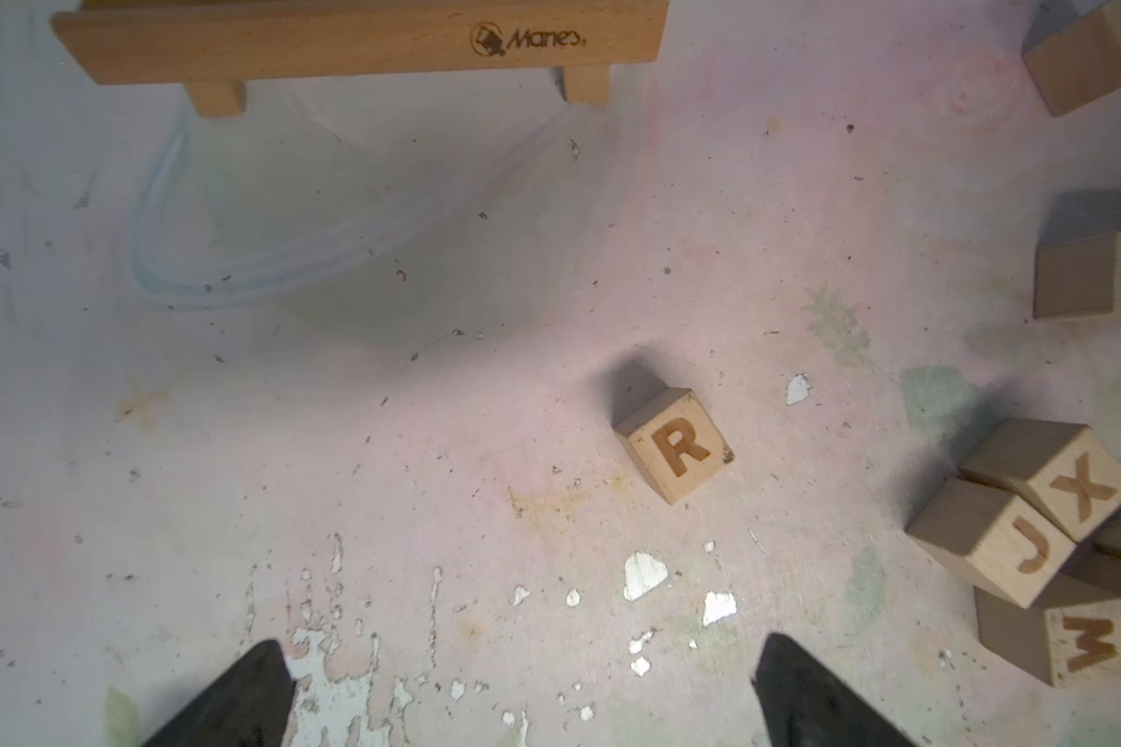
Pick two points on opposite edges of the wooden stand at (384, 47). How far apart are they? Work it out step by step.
Real size ≈ 18.9 cm
Edges: (77, 61), (662, 35)
Size in the image = √((662 − 77)² + (61 − 35)²) = 586 px
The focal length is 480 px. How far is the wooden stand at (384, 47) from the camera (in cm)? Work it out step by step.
Depth = focal length × real size ÷ size in the image = 480 × 18.9 ÷ 586 = 15.5 cm
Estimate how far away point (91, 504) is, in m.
0.211
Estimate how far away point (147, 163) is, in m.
0.208
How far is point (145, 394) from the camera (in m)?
0.210
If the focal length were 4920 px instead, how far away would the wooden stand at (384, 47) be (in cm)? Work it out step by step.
Depth = focal length × real size ÷ size in the image = 4920 × 18.9 ÷ 586 = 158.7 cm
